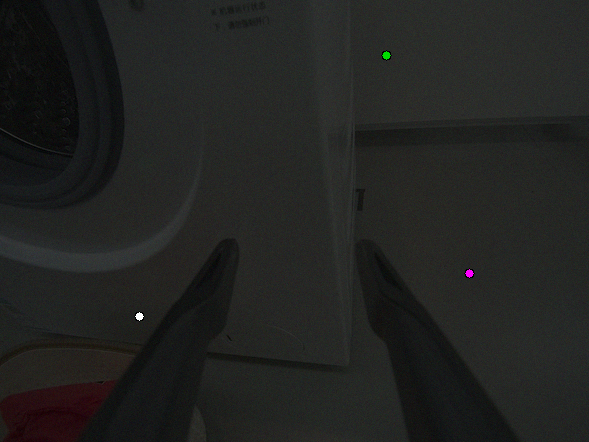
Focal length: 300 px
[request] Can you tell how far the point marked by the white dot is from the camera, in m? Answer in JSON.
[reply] {"result_m": 0.371}
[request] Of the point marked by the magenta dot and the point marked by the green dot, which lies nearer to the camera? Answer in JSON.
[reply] {"result": "point marked by the magenta dot"}
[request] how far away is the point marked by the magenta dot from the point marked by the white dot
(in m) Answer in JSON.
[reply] {"result_m": 0.498}
